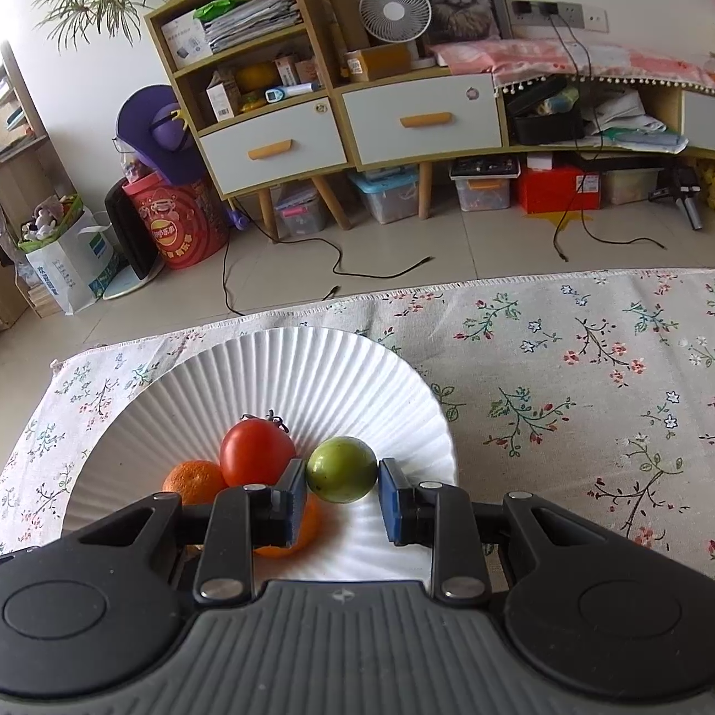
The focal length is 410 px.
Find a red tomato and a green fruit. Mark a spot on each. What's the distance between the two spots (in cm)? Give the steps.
Red tomato: pixel (257, 447), depth ≈ 18.6 cm
Green fruit: pixel (343, 467), depth ≈ 13.3 cm
Gap in the image plane ≈ 4.0 cm
Depth gap = 18.6 − 13.3 = 5.3 cm
Total distance = √(gap in the image plane² + depth gap²) = √(4.0² + 5.3²) = 6.6 cm
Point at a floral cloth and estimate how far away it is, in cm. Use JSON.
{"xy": [627, 398], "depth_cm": 19.0}
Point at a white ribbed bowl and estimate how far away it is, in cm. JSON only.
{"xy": [331, 383], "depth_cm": 21.7}
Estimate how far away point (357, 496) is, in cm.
13.6
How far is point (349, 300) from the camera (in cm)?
30.4
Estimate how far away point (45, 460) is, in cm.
29.1
